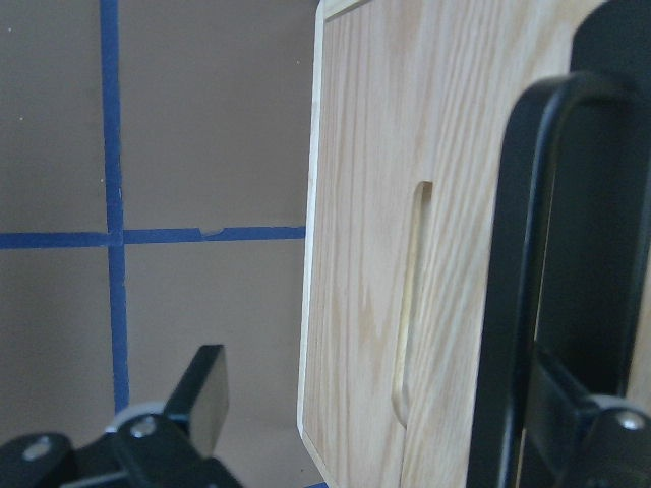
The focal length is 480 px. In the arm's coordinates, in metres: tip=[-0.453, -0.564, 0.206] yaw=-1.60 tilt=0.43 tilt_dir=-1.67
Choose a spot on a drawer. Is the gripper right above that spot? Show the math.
Drawer: at (357, 202)
Going straight down, the gripper lands at: (238, 237)
Offset right in the picture ≈ 0.055 m
Offset up in the picture ≈ 0.032 m
Picture right, in the arm's axes = (cos(yaw), sin(yaw)) = (cos(-1.60), sin(-1.60)) = (-0.029, -1.000)
Picture up, in the arm's axes = (-sin(yaw), cos(yaw)) = (1.000, -0.029)
Move = offset right × picture right + offset up × picture up = 0.055 × (-0.029, -1.000) + 0.032 × (1.000, -0.029) = (0.030, -0.056) m
Target = tip + move = (-0.453, -0.564) + (0.030, -0.056) = (-0.423, -0.620) m
Distance to move = √(0.030² + (-0.056)²) = 0.064 m
Lined up (within 0.02 m)? 0.064 ≥ 0.02, so no
